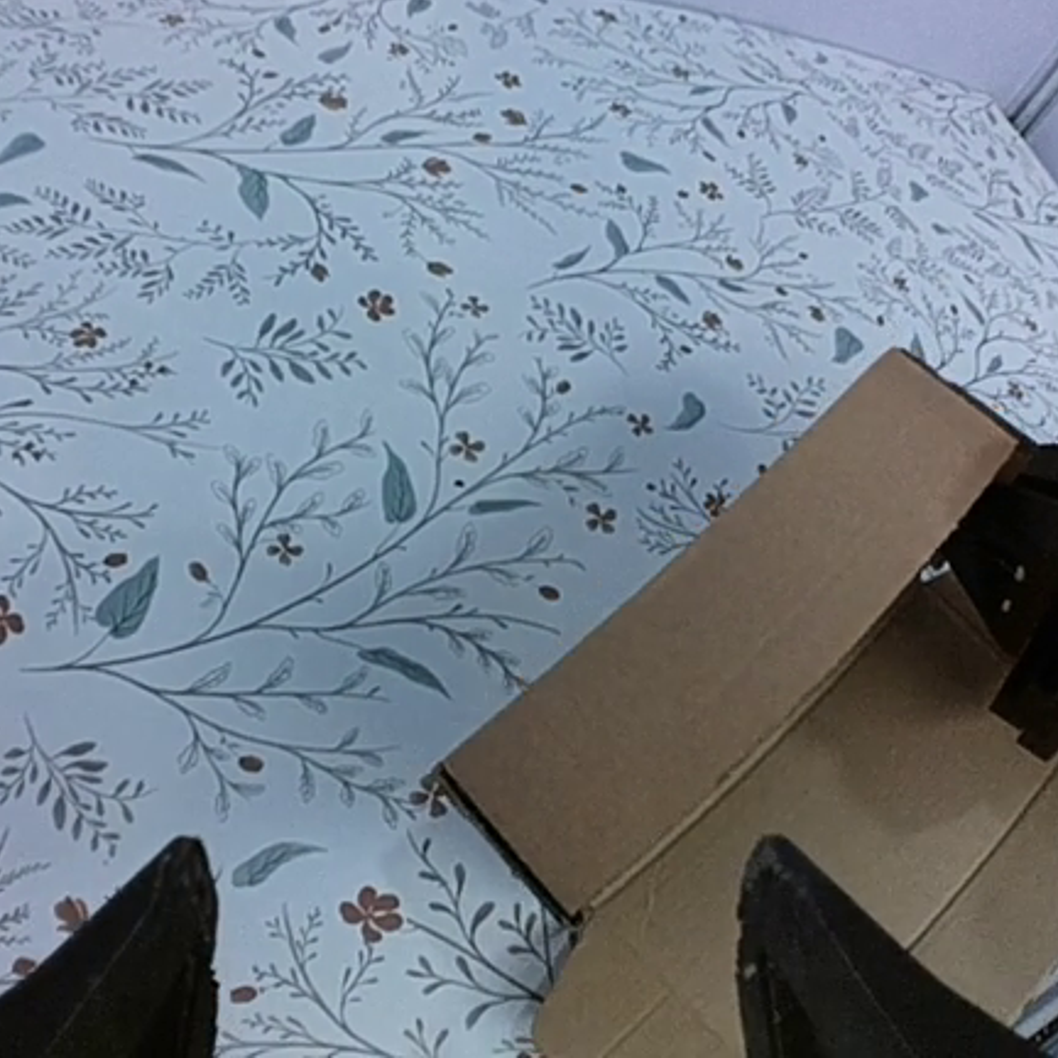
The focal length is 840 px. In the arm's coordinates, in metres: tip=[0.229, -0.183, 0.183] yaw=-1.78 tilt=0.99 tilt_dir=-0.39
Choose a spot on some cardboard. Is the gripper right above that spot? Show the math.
Cardboard: at (787, 689)
Spot straight below the gripper: (331, 894)
Error right in the image ≈ 0.088 m
Error up in the image ≈ 0.043 m
Image right, in the arm's axes = (cos(yaw), sin(yaw)) = (cos(-1.78), sin(-1.78)) = (-0.208, -0.978)
Image up, in the arm's axes = (-sin(yaw), cos(yaw)) = (0.978, -0.208)
Move = error right × image right + error up × image up = 0.088 × (-0.208, -0.978) + 0.043 × (0.978, -0.208) = (0.024, -0.095) m
Goal = tip + move = (0.229, -0.183) + (0.024, -0.095) = (0.253, -0.278) m
Distance to move = √(0.024² + (-0.095)²) = 0.098 m
Lined up (within 0.02 m)? 0.098 ≥ 0.02, so no
